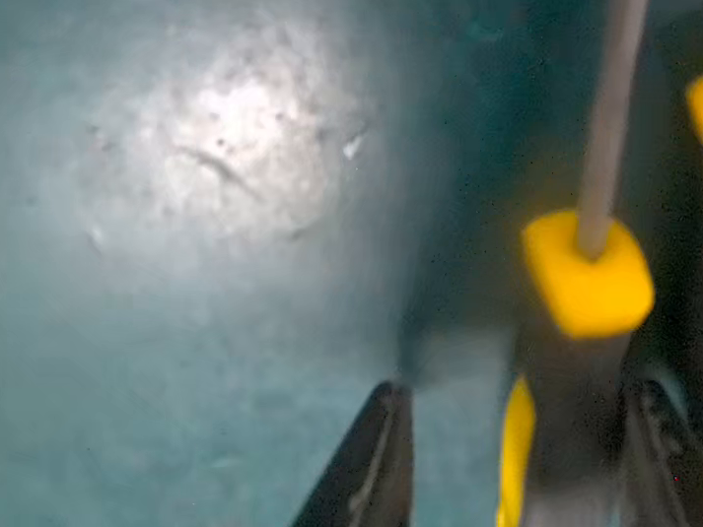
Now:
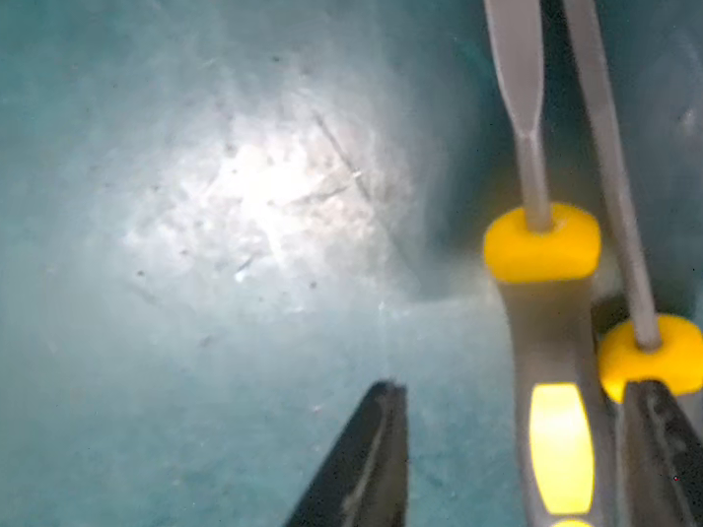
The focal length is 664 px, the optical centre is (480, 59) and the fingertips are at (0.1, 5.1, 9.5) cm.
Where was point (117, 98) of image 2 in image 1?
out of view
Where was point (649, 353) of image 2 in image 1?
out of view
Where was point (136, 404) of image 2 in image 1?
[203, 311]
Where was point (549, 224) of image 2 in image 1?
out of view
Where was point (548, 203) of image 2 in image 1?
out of view
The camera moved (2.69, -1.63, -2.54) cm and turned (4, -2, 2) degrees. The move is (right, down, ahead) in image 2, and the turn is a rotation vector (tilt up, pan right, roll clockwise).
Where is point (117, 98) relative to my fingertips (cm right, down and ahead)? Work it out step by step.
Match in image 1: out of view, so can't triangulate
Depth by eye ≈ 10.1 cm
Right of the camera = (x - centre x) · depth / focal length = (117 - 480) · 10.1 / 664 = -5.5 cm
Down from the camera = (y - centre y) · depth / focal length = (98 - 59) · 10.1 / 664 = 0.6 cm
Offset = (right, down, depth) - fingertips = (-5.5, 0.6, 10.1) - (0.1, 5.1, 9.5) = (-5.6, -4.5, 0.6) cm
Would the fingertips close on that exact spot? no
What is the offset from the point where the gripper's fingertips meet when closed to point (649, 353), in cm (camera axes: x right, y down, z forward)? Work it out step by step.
Match in image 1: out of view, so can't triangulate
Depth by eye ≈ 10.7 cm
Right of the camera ≈ 2.7 cm
Down from the camera ≈ 4.4 cm
Offset = (right, down, depth) - fingertips = (2.7, 4.4, 10.7) - (0.1, 5.1, 9.5) = (2.6, -0.7, 1.2) cm
Would the fingertips close on that exact spot? maybe
